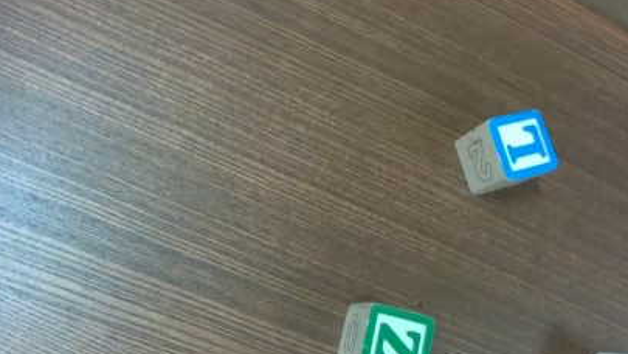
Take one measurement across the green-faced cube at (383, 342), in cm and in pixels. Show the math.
Physical span ≈ 3.8 cm
Opposite edges: (344, 333), (429, 353)
Span in pixels = √((429 − 344)² + (353 − 333)²) = 87 px
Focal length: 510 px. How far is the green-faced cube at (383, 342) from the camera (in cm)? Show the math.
Depth = focal length × physical span / span in pixels = 510 × 3.8 / 87 = 22.3 cm
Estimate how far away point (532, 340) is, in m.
0.256
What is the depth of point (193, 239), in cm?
23.2
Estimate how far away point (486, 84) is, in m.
0.278
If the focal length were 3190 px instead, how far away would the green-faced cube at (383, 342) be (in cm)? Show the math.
Depth = focal length × physical span / span in pixels = 3190 × 3.8 / 87 = 139.3 cm
